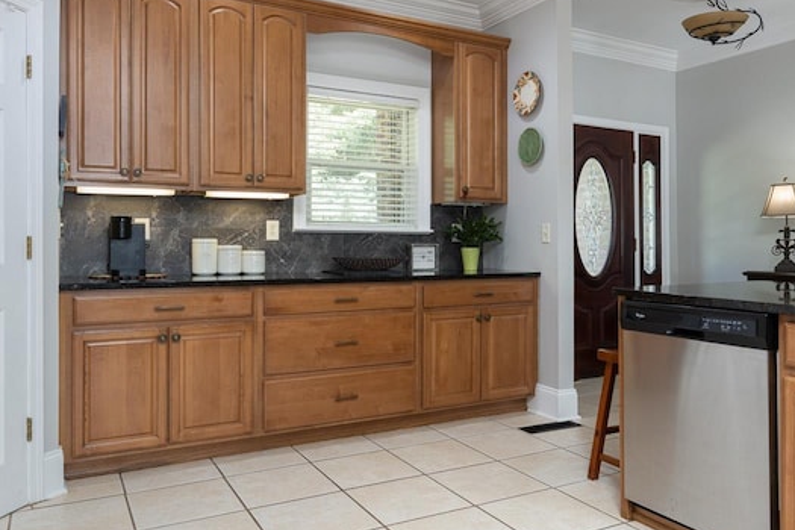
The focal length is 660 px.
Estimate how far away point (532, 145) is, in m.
4.301
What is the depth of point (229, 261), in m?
3.766
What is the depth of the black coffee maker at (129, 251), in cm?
353.4
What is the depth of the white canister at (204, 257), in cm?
371.1
